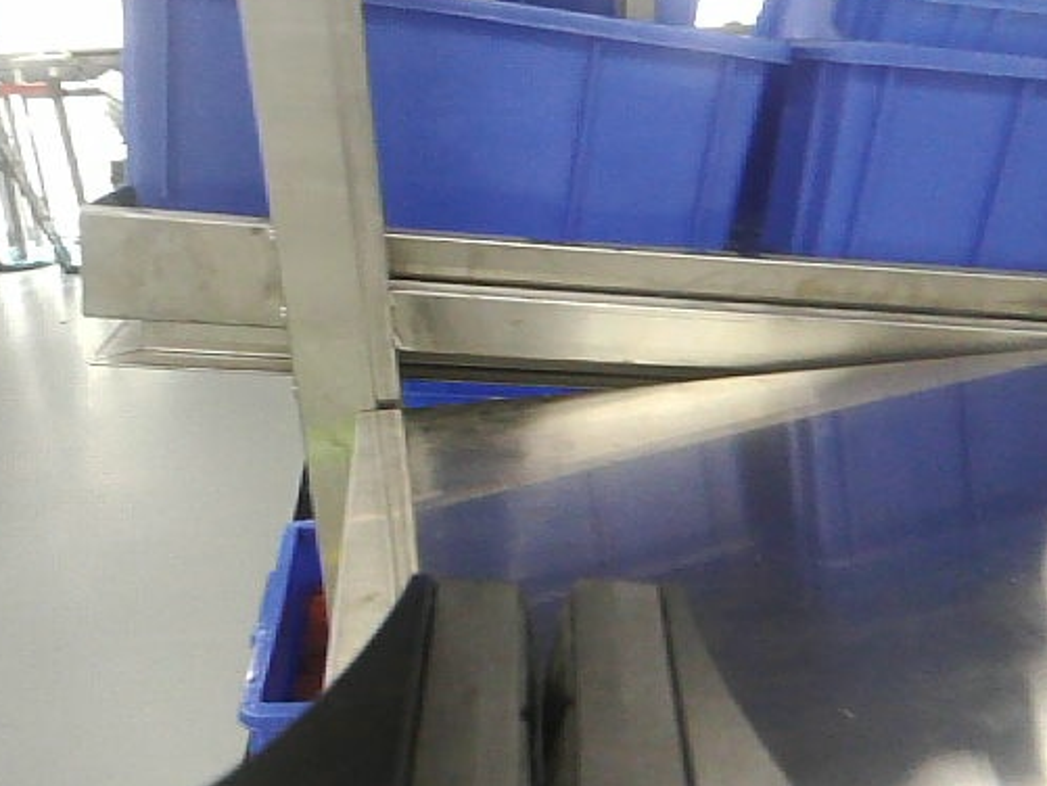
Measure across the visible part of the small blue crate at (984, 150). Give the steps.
Real size ~ 14.5 cm
Edges: (974, 266), (994, 55)
Size in the image = sqrt((994 - 974)**2 + (266 - 55)**2) = 212 px
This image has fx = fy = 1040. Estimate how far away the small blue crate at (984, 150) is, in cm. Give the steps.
Depth = focal length * real size / size in the image = 1040 * 14.5 / 212 = 71.1 cm
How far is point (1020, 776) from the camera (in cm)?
31.1
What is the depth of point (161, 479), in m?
2.266
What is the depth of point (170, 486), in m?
2.240
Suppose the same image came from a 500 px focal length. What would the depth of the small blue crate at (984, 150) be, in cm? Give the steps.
Depth = focal length * real size / size in the image = 500 * 14.5 / 212 = 34.2 cm
